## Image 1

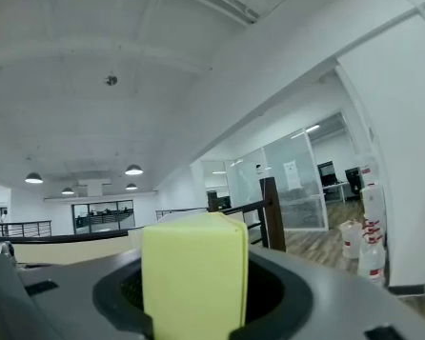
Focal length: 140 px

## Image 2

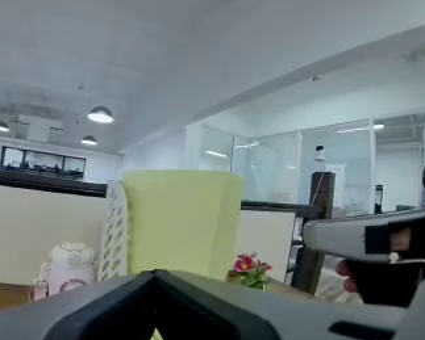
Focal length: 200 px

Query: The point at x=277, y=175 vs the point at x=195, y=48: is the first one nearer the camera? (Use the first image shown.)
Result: no
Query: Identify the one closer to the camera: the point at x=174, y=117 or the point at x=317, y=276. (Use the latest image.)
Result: the point at x=317, y=276
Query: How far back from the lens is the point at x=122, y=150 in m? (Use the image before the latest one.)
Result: 4.71m
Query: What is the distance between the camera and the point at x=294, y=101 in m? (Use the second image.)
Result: 3.75m
